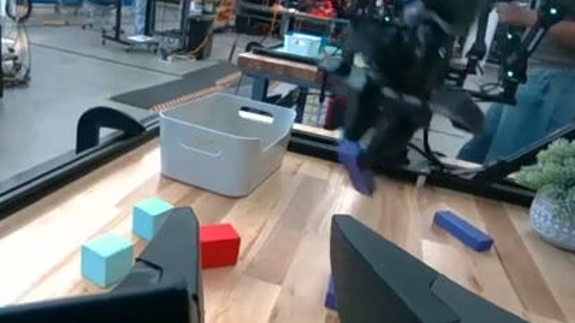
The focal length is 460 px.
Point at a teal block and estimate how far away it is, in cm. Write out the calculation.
Location: (150, 211)
Edge pixels: (135, 234), (159, 199)
Apparent size = √((159 − 135)² + (234 − 199)²) = 42 px
Real size ≈ 4.1 cm
Distance from the camera = focal length × real size / apparent size = 460 × 4.1 / 42 = 44.9 cm
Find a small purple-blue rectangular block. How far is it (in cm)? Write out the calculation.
Location: (475, 238)
Edge pixels: (435, 212), (489, 249)
Apparent size = √((489 − 435)² + (249 − 212)²) = 65 px
Real size ≈ 7.7 cm
Distance from the camera = focal length × real size / apparent size = 460 × 7.7 / 65 = 54.5 cm
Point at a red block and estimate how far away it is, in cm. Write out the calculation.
Location: (220, 238)
Edge pixels: (219, 224), (221, 265)
Apparent size = √((221 − 219)² + (265 − 224)²) = 41 px
Real size ≈ 3.7 cm
Distance from the camera = focal length × real size / apparent size = 460 × 3.7 / 41 = 41.5 cm
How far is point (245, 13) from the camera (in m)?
4.464
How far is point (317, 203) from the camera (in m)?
0.595
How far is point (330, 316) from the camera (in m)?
0.383
